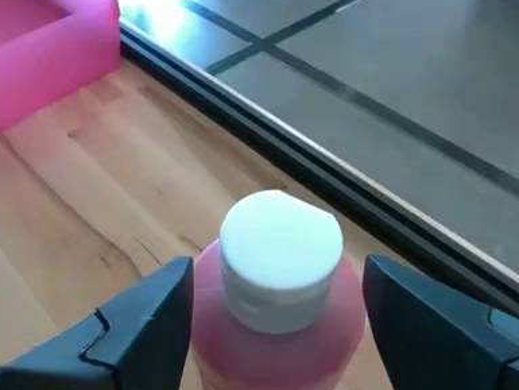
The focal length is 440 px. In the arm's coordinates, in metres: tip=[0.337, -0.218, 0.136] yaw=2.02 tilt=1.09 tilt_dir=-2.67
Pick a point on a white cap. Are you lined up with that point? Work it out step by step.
White cap: pixel (281, 301)
Spot straight below the gripper: (289, 276)
Error right in the image ≈ -0.003 m
Error up in the image ≈ -0.013 m
Image right, in the arm's axes = (cos(yaw), sin(yaw)) = (cos(2.02), sin(2.02)) = (-0.434, 0.901)
Image up, in the arm's axes = (-sin(yaw), cos(yaw)) = (-0.901, -0.434)
Move = error right × image right + error up × image up = -0.003 × (-0.434, 0.901) + (-0.013) × (-0.901, -0.434) = (0.013, 0.003) m
Target = tip + move = (0.337, -0.218) + (0.013, 0.003) = (0.350, -0.215) m
Length of the move = √(0.013² + 0.003²) = 0.013 m
Lined up (within 0.02 m)? 0.013 < 0.02, so yes
